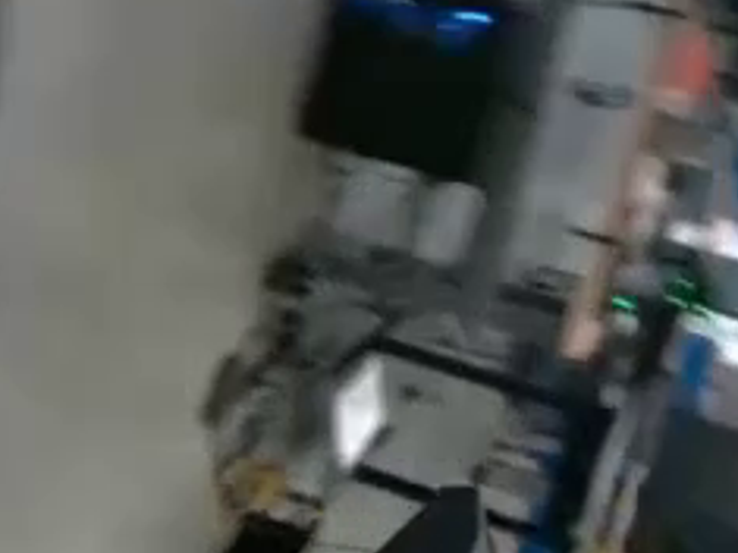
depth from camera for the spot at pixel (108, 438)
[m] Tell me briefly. The spot at pixel (108, 438) sits 2.36 m from the camera.
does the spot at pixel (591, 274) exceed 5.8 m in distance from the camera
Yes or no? no
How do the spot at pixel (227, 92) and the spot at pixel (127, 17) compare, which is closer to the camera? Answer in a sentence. Comparing the spot at pixel (227, 92) with the spot at pixel (127, 17), the nearer to the camera is the spot at pixel (127, 17).
